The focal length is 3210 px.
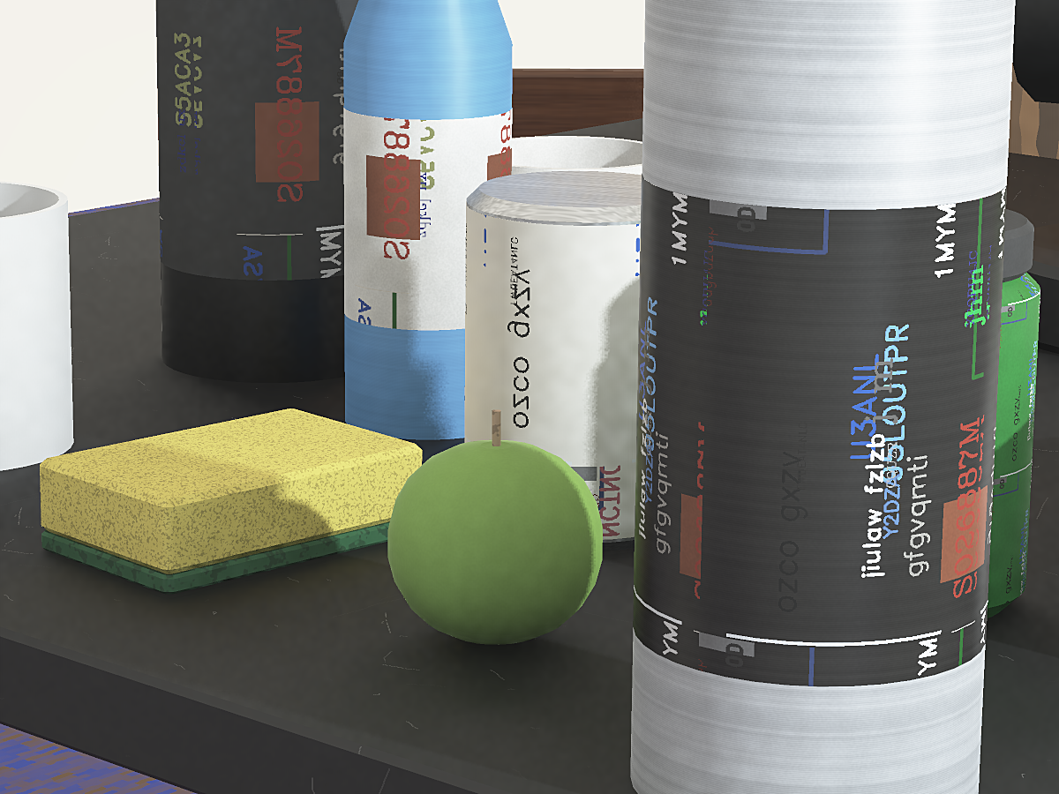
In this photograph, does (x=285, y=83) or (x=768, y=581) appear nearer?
(x=768, y=581)

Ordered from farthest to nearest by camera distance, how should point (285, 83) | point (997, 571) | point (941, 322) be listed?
point (285, 83) → point (997, 571) → point (941, 322)

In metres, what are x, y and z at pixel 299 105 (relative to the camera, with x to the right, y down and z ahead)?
(-0.086, -0.109, 1.202)

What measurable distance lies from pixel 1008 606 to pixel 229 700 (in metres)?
0.243

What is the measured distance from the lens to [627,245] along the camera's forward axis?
98.5cm

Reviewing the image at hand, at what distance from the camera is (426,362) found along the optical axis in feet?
3.732

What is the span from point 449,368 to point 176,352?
0.488ft

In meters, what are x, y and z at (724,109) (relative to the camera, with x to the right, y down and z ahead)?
(0.045, -0.066, 0.739)

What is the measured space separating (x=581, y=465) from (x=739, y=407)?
0.820 feet

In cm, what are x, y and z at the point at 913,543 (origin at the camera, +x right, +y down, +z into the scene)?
(9.1, 3.5, 75.9)

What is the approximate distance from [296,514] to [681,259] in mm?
266

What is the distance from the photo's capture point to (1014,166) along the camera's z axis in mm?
1726

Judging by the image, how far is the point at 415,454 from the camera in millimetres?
1019

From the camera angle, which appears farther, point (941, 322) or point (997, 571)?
point (997, 571)

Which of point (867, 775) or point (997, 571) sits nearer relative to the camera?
point (867, 775)

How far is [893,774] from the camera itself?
0.772m

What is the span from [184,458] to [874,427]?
12.43 inches

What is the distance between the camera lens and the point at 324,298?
1.224m

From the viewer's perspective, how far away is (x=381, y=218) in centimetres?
112.9

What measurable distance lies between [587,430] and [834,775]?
248 millimetres

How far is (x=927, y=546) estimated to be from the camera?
76.2 centimetres

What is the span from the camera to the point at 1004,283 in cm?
92.2

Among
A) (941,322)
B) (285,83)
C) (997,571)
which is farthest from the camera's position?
(285,83)
